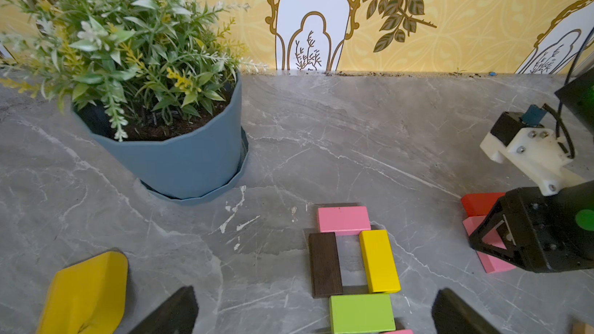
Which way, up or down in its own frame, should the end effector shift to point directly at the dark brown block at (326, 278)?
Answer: Move down.
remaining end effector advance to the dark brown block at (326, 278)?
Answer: 10.9 cm in the pointing direction.
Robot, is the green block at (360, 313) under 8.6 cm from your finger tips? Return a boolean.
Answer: False
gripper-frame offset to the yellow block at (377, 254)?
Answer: You'd move 7.3 cm right, 11.5 cm down and 13.2 cm forward.
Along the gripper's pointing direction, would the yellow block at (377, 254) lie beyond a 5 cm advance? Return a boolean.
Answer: True
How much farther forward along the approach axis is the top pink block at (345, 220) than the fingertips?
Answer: About 16.2 cm.
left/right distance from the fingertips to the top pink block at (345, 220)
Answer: Looks like 4.2 cm right.
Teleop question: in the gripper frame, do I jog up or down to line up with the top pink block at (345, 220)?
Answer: It's down.
